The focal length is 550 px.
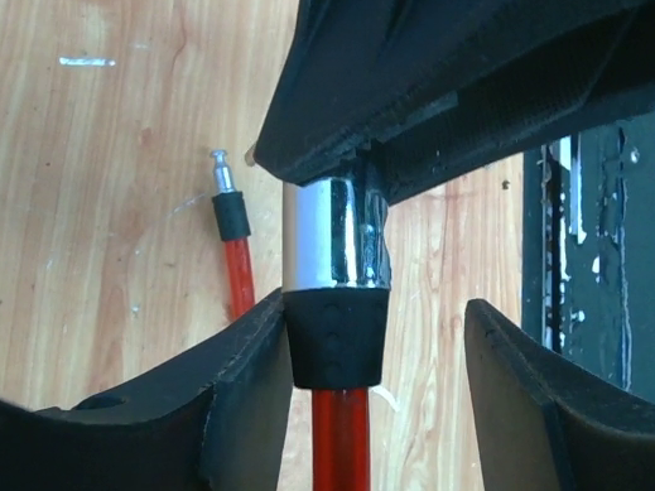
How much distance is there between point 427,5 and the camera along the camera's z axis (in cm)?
9.2

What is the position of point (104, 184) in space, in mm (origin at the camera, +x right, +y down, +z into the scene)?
(-116, -32, 297)

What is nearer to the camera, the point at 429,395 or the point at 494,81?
the point at 494,81

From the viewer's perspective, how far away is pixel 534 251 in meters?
0.399

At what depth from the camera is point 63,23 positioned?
29.8 centimetres

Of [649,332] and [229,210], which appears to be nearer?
[229,210]

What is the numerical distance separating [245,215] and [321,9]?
20.6 centimetres

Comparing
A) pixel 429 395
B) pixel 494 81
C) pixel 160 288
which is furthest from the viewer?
pixel 429 395

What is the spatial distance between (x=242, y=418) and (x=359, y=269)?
40 millimetres

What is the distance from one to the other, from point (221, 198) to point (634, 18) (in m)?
0.240

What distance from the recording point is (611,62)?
10.0 centimetres

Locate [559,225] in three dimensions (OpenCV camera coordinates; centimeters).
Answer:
(18.1, -1.6, 40.9)

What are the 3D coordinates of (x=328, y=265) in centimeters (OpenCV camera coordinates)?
(0.1, 0.4, 11.7)

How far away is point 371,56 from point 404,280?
26.3cm

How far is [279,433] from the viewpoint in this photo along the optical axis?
12.5cm

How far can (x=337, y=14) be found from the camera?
10.9 cm

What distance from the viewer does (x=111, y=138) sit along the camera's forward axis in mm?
301

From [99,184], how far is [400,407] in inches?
8.55

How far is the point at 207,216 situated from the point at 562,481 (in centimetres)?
27.2

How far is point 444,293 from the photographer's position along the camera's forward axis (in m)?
0.363

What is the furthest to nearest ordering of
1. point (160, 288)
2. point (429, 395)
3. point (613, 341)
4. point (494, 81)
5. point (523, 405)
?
point (613, 341) > point (429, 395) > point (160, 288) > point (494, 81) > point (523, 405)

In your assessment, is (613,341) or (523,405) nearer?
(523,405)

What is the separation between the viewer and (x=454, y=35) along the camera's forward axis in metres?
0.084
